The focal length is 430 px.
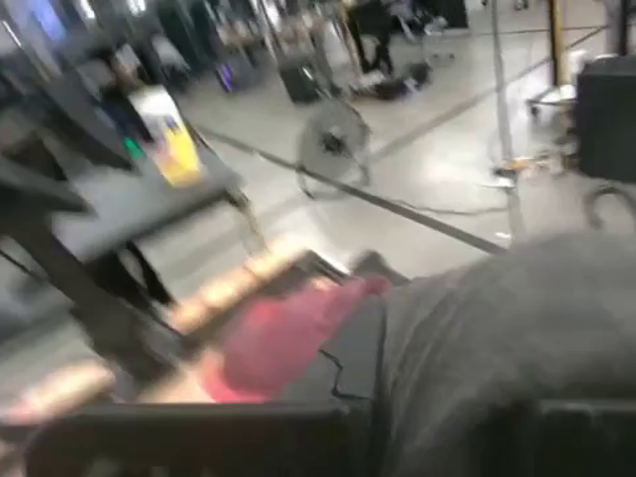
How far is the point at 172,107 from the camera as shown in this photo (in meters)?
1.089

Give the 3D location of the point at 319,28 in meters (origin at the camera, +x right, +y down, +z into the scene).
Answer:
(0.032, -2.426, 4.967)

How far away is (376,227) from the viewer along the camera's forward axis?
2.586 m

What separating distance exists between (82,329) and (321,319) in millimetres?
389

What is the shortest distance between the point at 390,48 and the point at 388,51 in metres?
0.263

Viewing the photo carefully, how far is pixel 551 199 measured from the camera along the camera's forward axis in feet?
7.332

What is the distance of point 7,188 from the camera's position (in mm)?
259

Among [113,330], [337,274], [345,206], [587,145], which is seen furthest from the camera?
[345,206]

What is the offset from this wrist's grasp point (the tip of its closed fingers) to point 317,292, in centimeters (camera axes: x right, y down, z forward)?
(-1.7, 5.6, 49.9)

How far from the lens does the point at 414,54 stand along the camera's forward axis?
4.802 metres

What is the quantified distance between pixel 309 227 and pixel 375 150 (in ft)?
3.490

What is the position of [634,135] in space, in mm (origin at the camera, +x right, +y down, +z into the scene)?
(1515, -492, 1948)

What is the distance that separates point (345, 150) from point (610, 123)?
163.4 centimetres

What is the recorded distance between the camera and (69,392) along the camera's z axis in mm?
810

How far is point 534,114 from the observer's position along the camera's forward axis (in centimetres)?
311.5

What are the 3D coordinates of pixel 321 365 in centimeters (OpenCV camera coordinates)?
(0.1, 2.1, 7.0)

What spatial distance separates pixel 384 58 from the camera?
4.643 meters

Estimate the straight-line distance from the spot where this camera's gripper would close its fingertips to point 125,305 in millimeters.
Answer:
687

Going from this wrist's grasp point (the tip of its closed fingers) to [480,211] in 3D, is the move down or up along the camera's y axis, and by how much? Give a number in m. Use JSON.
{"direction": "up", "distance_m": 0.173}

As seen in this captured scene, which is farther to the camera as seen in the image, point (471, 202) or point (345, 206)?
point (345, 206)

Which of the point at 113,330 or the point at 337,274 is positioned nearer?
the point at 113,330

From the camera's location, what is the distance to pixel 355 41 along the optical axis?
4619mm

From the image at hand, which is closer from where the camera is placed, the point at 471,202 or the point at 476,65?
the point at 471,202

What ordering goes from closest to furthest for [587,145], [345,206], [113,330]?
[113,330] < [587,145] < [345,206]

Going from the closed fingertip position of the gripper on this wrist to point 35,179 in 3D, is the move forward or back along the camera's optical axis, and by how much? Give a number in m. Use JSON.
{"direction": "forward", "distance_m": 0.154}

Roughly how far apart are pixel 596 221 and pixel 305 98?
399.2 cm

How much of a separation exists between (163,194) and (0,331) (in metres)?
0.463
